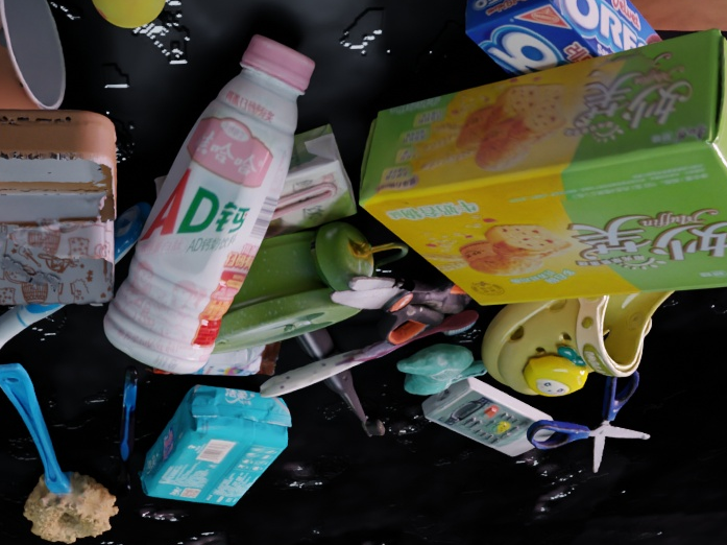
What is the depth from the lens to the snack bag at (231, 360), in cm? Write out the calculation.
Edge pixels: (194, 373), (277, 358)
True size parallel to the image plane ≈ 6.7 cm
Size in pixels = sqrt((277 - 194)^2 + (373 - 358)^2) = 84 px
Focal length ≈ 960 px
Distance from the camera = focal length * true size / size in pixels = 960 * 6.7 / 84 = 76.6 cm
